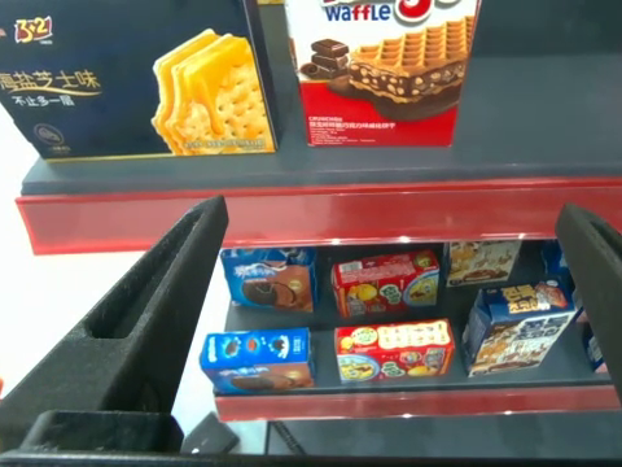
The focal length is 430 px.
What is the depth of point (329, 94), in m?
0.25
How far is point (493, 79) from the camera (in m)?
0.33
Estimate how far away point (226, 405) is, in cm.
55.8
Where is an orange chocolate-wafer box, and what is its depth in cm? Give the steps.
Pixel: (379, 49)
Endpoints: (297, 73), (467, 73)
Size in the image = 467 - 297 = 170 px
True size: about 9.7 cm
Depth = focal length * true size / size in the image = 430 * 9.7 / 170 = 24.5 cm
